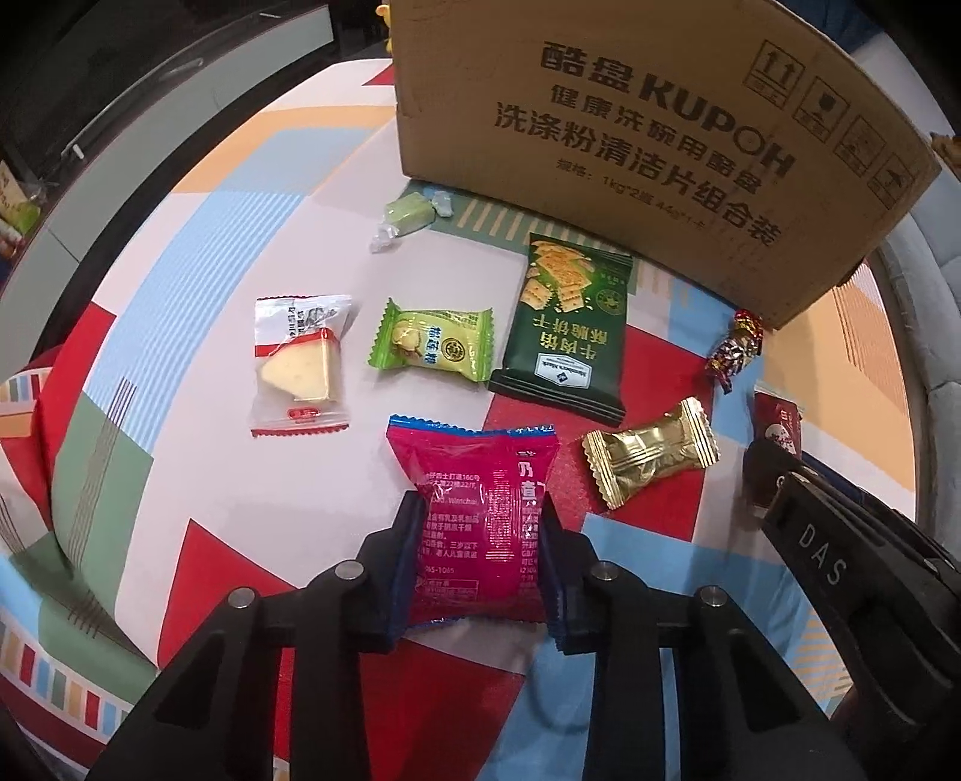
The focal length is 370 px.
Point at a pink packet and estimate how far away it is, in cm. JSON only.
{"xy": [478, 481], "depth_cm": 10.3}
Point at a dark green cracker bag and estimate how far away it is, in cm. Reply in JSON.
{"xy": [565, 343], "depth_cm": 13.7}
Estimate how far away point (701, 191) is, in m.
0.11
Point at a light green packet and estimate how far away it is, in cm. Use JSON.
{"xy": [445, 340], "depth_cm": 13.6}
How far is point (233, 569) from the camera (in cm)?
11.5
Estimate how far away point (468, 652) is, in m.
0.11
